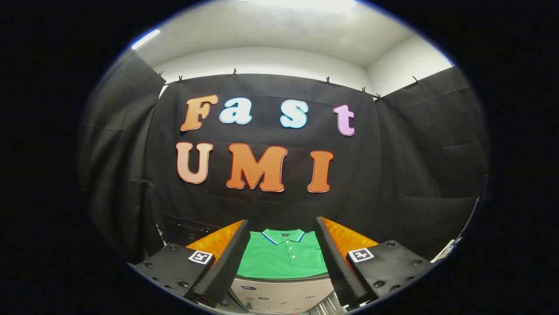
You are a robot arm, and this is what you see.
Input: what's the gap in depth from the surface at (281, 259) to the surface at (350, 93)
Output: Around 28.5 inches deeper.
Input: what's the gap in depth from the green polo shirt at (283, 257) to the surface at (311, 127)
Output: Around 23.5 inches deeper.
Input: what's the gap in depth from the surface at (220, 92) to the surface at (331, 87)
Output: Around 6.1 inches deeper.
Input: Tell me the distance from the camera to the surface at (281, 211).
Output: Somewhere near 38.4 inches.
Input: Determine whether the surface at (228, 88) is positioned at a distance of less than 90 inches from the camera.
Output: Yes.
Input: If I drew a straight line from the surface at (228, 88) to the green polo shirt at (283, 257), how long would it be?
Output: ~55.3 inches
